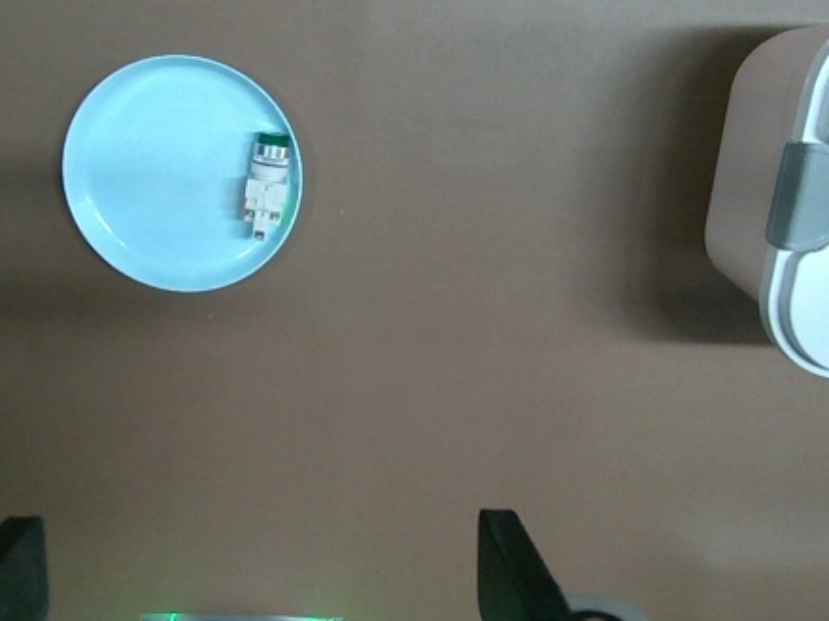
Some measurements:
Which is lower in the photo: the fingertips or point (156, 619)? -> point (156, 619)
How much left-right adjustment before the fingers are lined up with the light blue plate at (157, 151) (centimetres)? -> 11 centimetres to the left
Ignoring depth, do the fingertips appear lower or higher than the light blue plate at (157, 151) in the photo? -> lower
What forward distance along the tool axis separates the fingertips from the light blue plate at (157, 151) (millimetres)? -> about 419 millimetres
